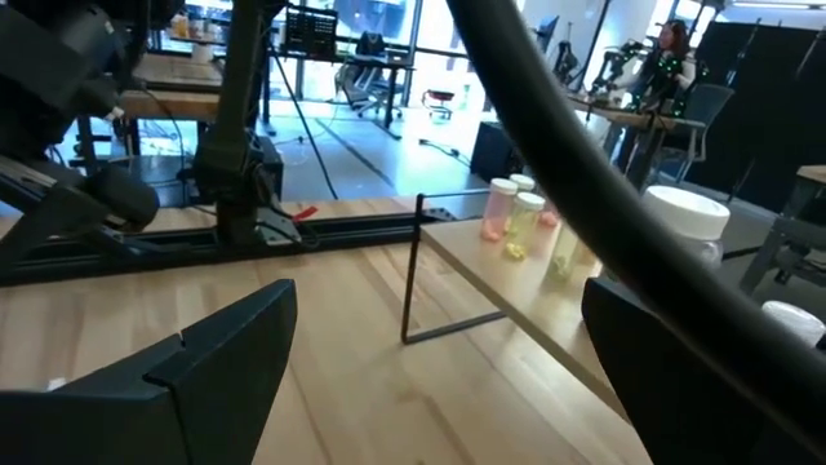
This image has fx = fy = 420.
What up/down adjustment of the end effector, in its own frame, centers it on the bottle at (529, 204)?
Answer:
6.0 cm down
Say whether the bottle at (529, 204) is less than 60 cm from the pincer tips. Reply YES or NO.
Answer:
YES
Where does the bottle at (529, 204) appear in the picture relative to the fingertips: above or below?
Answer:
above
